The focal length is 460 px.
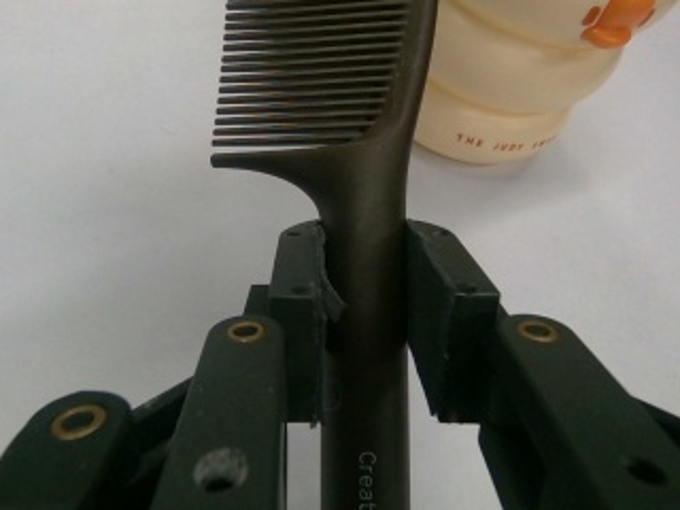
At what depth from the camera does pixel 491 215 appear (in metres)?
0.214

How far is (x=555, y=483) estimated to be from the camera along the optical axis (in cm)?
5.4

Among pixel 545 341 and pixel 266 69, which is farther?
pixel 266 69

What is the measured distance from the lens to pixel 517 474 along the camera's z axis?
0.068 m

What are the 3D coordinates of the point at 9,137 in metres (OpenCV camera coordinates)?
(-0.133, -0.047, 0.178)

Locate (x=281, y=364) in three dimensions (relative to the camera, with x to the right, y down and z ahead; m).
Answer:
(-0.008, 0.015, 0.062)

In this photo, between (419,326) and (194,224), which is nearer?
(419,326)

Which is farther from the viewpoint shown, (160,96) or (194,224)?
(160,96)

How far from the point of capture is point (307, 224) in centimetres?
9.6

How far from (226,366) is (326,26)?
2.91 inches

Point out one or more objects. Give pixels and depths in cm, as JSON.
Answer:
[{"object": "holder", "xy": [523, 73], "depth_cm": 17.5}]

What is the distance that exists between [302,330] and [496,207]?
0.168 metres

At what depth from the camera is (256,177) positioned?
19.5 centimetres

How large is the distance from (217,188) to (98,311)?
0.067m

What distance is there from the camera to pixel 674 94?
0.984 feet

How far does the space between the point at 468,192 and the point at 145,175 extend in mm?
143

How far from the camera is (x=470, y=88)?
0.611 ft

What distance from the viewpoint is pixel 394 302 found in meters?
0.091
